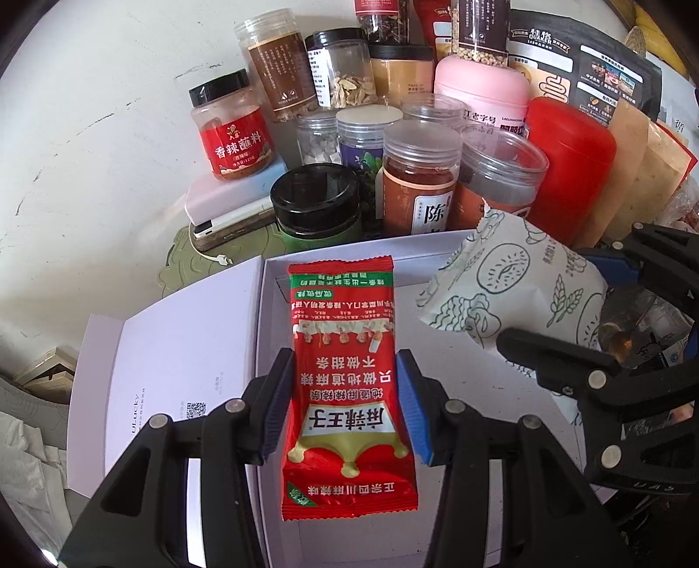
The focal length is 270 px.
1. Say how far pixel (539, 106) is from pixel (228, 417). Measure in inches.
12.2
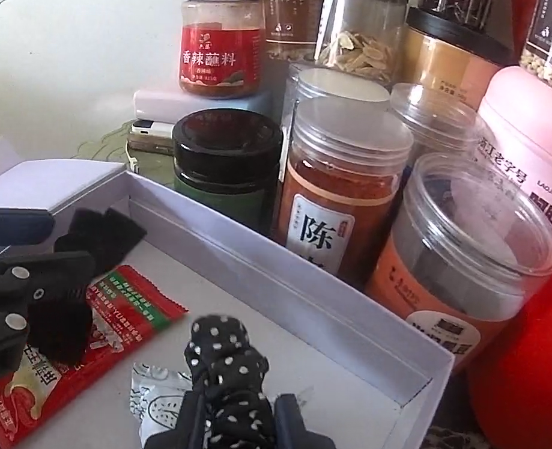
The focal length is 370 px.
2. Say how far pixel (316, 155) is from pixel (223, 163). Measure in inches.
2.7
